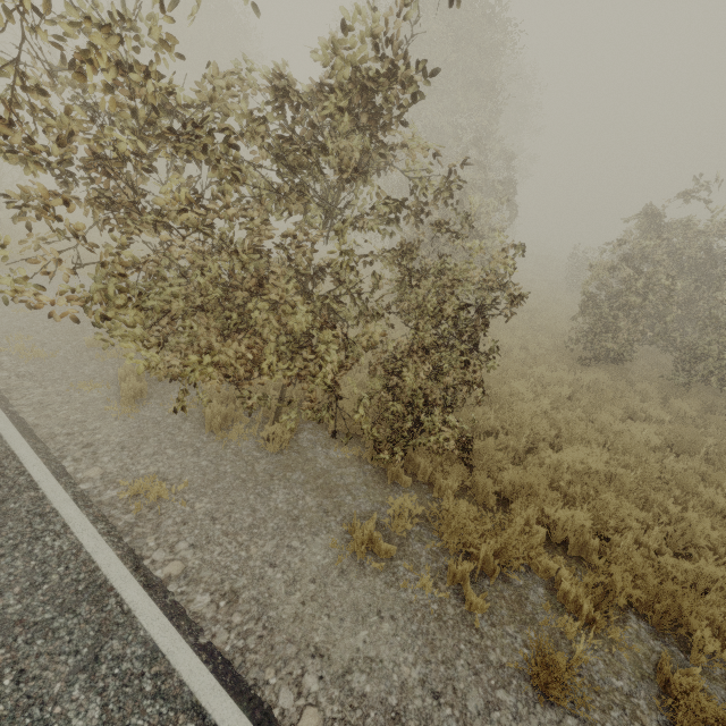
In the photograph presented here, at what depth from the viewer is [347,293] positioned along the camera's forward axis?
5.06m

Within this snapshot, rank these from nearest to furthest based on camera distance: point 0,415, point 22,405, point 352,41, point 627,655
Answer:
1. point 352,41
2. point 627,655
3. point 0,415
4. point 22,405

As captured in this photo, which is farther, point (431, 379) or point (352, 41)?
point (431, 379)

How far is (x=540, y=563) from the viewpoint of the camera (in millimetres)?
4516

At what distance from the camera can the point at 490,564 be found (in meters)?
4.37

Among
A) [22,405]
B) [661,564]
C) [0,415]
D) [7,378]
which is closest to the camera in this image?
[661,564]

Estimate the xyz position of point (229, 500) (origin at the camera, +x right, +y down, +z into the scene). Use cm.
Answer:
(-177, 183, 481)

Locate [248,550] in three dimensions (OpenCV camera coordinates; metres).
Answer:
(-1.33, 2.18, 4.22)

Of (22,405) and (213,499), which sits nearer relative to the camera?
(213,499)

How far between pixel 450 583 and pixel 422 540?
24.6 inches

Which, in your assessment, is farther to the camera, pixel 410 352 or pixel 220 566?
pixel 410 352

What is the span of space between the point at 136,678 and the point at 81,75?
438 cm

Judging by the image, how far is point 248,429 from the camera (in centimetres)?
621

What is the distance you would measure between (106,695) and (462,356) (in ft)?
16.2

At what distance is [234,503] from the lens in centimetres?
479

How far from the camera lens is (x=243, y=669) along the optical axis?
10.4 feet

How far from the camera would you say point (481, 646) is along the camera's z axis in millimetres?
3697

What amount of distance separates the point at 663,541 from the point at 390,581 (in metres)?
4.25

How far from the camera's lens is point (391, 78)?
3.26 m

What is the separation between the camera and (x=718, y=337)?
980cm

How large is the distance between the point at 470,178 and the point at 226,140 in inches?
558

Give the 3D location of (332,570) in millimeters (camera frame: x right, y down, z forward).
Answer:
(-346, 2382, 4176)

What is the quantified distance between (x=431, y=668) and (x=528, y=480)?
9.75ft
